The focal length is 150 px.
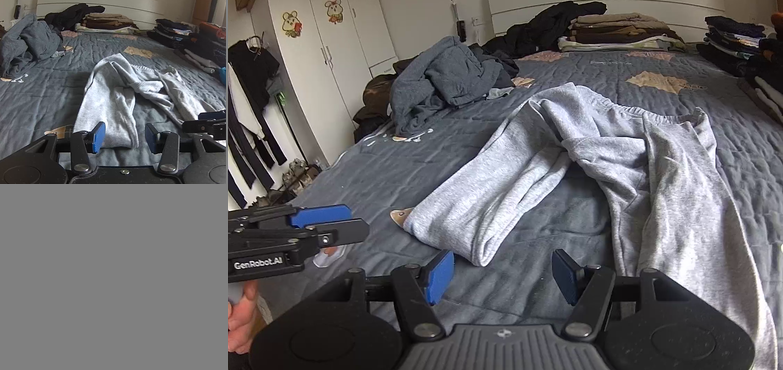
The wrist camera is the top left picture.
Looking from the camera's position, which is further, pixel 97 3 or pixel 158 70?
pixel 97 3

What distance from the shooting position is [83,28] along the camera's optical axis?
52.14 inches

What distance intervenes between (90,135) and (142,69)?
23.06 inches

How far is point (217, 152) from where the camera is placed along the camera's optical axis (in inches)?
2.37

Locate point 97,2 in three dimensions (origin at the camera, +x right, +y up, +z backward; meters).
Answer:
(-0.210, 1.128, -1.612)

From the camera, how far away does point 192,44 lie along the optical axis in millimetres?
924

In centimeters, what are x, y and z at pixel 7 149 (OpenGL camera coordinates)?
(-22.2, -11.9, -23.2)

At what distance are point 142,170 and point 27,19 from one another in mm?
777

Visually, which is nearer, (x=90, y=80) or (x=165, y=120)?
(x=165, y=120)

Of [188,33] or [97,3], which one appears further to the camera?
[97,3]

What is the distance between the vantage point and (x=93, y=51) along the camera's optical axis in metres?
0.84

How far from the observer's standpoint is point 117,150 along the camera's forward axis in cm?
28.5

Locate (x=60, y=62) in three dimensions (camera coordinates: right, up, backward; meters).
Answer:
(-0.240, 0.131, -0.631)

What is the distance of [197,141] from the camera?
0.251 ft

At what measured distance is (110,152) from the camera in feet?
0.91

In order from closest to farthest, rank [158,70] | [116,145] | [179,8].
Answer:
[116,145], [158,70], [179,8]

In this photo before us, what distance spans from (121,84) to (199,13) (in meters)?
2.17

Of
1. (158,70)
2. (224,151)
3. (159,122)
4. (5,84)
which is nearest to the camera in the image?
(224,151)

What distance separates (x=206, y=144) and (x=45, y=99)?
0.41m

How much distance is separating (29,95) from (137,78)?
368 millimetres

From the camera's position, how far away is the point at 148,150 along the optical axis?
29.0 cm

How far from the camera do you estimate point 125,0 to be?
1661 millimetres

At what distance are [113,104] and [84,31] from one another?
1.16m
